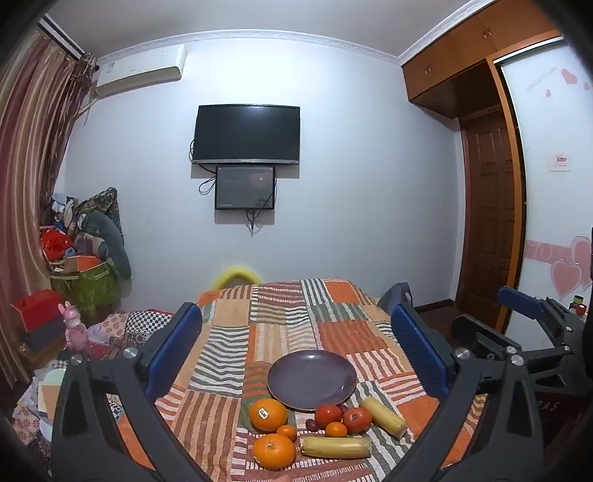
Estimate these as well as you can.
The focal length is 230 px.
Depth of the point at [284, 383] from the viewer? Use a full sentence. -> From the viewpoint of this photo, the point at [284, 383] is 42 cm away.
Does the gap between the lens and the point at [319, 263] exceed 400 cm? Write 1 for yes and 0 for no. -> 0
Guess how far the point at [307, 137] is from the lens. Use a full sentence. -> The point at [307, 137] has a depth from the camera of 155 cm.
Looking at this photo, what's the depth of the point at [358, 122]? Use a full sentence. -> The depth of the point at [358, 122] is 161 cm.
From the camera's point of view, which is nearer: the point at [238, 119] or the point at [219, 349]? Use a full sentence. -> Looking at the point at [238, 119] and the point at [219, 349], what sits nearer the lens is the point at [219, 349].
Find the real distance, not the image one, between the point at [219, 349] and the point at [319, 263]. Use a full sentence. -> From the point at [219, 349] to the point at [319, 263] it is 119 cm.
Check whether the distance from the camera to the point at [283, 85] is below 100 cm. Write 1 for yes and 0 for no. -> 0
